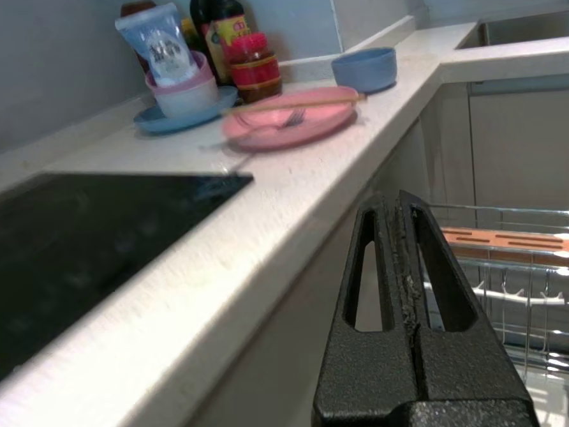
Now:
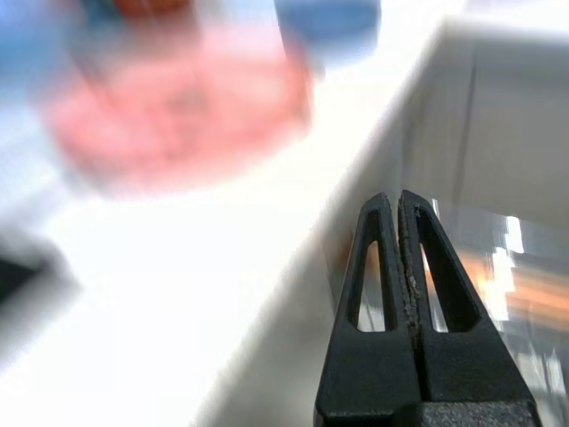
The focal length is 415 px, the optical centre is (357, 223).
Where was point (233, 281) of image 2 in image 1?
[325, 177]
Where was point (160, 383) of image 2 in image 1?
[297, 205]
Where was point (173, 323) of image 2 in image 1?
[299, 191]
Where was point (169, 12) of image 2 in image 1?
[270, 85]
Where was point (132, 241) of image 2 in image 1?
[273, 172]
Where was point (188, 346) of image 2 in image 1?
[307, 196]
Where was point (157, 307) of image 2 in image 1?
[290, 188]
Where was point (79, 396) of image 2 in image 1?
[264, 213]
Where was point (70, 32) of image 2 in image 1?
[215, 102]
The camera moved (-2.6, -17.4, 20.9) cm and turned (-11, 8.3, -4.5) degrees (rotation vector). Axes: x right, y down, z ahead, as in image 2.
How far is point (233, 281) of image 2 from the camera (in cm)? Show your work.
Same point in image 1: (325, 177)
Lens distortion: small
Without the rotation = (325, 177) rotated by (11, -8.3, 4.5) degrees = (268, 86)
Parallax in y = 86 - 281 = -195 px
Pixels from centre = 86 - 223 = -137 px
Depth = (focal length × move down - pixels from centre × move ahead) / parallax = (415 × (-17.4) - (-137) × 20.9) / (-195) = (-7221 - (-2863.3)) / (-195) = -4357.7 / (-195) = 22.3 cm
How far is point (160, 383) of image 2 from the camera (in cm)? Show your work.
Same point in image 1: (297, 205)
Lens distortion: small
Without the rotation = (297, 205) rotated by (11, -8.3, 4.5) degrees = (236, 114)
Parallax in y = 114 - 383 = -269 px
Pixels from centre = 114 - 223 = -109 px
Depth = (focal length × move down - pixels from centre × move ahead) / parallax = (415 × (-17.4) - (-109) × 20.9) / (-269) = (-7221 - (-2278.1)) / (-269) = -4942.9 / (-269) = 18.4 cm
